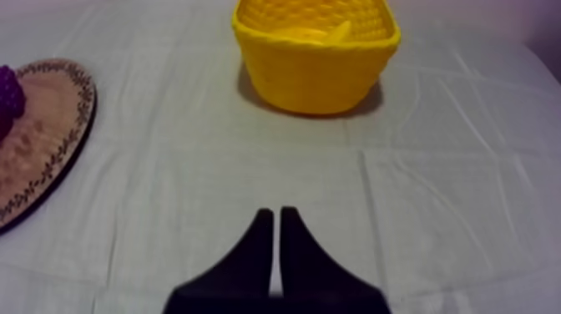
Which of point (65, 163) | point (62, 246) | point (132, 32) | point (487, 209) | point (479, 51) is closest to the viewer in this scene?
point (62, 246)

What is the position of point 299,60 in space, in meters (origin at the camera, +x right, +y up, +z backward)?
(0.009, 0.091, -0.295)

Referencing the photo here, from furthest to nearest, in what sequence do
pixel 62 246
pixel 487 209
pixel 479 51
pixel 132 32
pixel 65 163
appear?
pixel 479 51 > pixel 132 32 > pixel 487 209 > pixel 65 163 > pixel 62 246

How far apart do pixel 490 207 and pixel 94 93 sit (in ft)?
1.654

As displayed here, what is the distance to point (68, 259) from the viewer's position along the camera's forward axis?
23.4 cm

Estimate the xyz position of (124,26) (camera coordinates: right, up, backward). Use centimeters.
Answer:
(-28.2, 22.6, -47.1)

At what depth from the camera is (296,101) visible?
0.347 m

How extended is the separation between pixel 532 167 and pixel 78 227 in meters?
0.548

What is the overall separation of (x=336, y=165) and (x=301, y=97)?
3.20 inches

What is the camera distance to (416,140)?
1.190 feet

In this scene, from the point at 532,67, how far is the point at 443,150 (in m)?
0.441

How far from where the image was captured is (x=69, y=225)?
9.99 inches

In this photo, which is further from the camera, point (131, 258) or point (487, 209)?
point (487, 209)

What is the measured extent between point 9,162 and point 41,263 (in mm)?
153

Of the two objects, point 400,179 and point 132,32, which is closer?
point 400,179

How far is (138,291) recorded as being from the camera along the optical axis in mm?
229

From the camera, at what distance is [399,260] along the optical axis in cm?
26.9

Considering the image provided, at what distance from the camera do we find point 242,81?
39.5 centimetres

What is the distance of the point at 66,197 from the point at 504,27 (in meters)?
0.886

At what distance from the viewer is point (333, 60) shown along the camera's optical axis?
0.295 metres

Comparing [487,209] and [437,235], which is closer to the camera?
[437,235]

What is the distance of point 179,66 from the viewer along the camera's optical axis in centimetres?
40.7

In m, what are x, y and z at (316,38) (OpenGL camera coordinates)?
(0.041, 0.180, -0.467)
